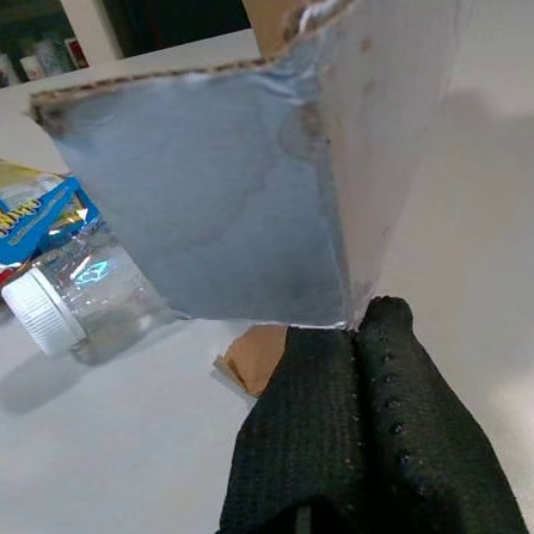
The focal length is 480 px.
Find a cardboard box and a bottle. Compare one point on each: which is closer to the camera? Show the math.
Cardboard box: pixel (250, 182), depth ≈ 6.0 cm
Bottle: pixel (86, 304), depth ≈ 17.7 cm
Depths: 6.0 < 17.7
Closer to the camera: cardboard box
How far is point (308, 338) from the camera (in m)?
0.080
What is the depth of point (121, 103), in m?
0.052
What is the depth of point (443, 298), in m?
0.174
